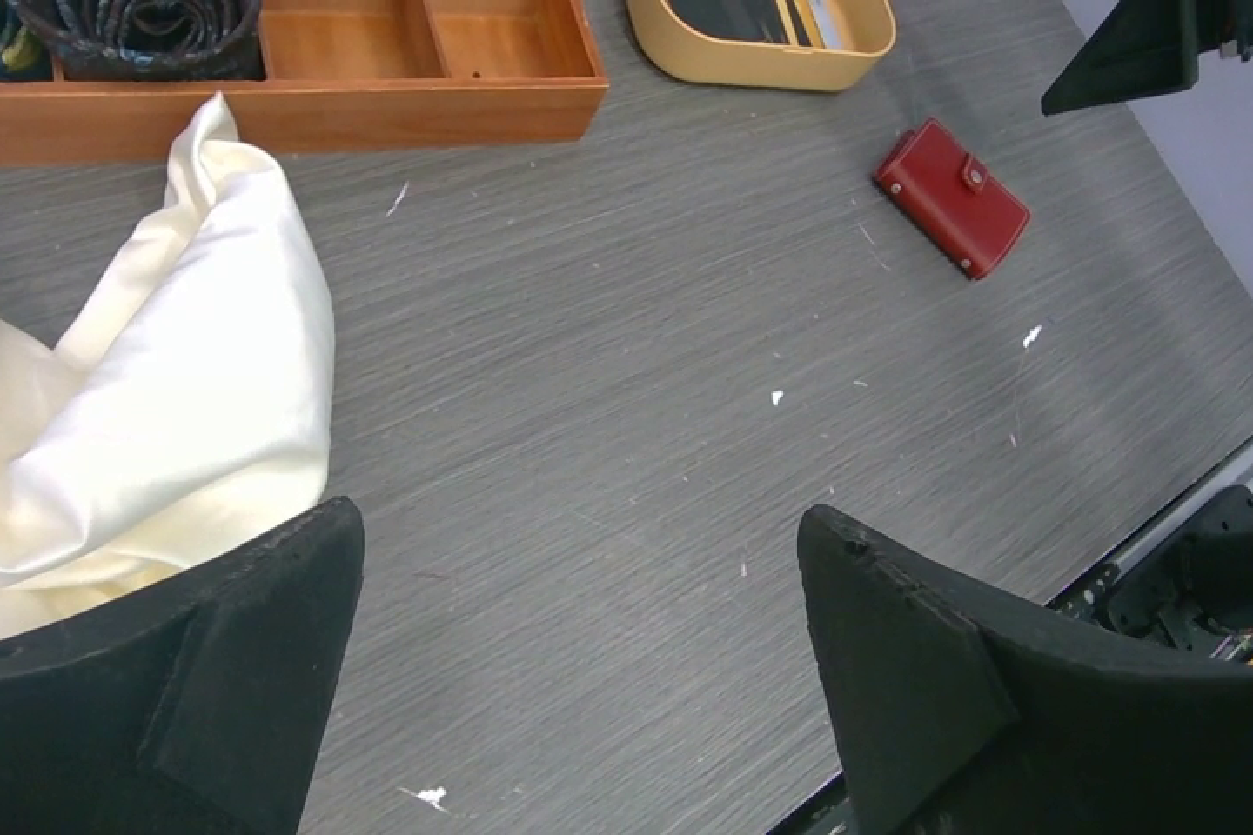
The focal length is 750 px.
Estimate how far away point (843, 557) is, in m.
0.12
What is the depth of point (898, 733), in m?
0.10
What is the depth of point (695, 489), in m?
0.41
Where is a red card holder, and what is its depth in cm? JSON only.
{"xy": [935, 181], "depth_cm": 51.9}
